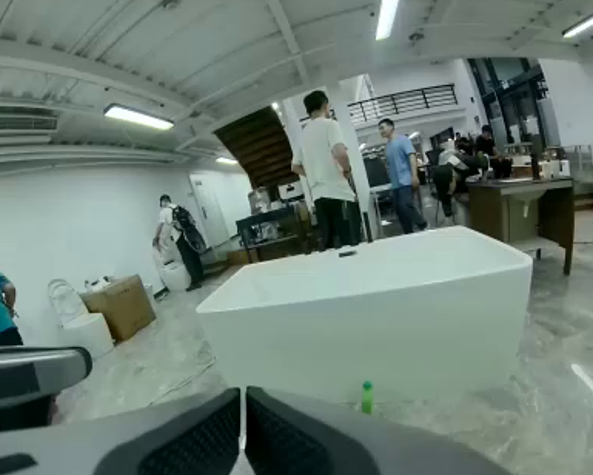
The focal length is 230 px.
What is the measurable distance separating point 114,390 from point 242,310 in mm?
1479

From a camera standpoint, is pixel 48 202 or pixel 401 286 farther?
pixel 48 202

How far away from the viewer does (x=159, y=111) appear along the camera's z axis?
10.032 feet

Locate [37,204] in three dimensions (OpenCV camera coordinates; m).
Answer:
(-3.347, -0.624, 1.955)

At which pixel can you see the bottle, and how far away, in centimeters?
(368, 400), 79.6 centimeters

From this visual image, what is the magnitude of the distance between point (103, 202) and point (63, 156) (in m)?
0.99

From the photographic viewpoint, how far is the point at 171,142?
168.59 inches

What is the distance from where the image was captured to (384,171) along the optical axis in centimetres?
400.6

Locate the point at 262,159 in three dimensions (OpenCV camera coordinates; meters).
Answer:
(-0.739, -1.826, 5.386)

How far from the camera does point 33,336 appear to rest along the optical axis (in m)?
1.48

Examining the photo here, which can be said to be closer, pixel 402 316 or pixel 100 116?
pixel 402 316

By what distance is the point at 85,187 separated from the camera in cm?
272.5

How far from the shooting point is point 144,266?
11.571 feet

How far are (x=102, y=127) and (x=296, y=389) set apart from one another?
4.22 metres

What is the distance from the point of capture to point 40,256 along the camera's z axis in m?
1.87

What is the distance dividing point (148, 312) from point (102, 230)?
5.342 feet

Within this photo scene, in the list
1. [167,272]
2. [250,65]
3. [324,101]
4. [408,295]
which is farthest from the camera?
[167,272]

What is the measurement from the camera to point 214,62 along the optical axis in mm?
2622
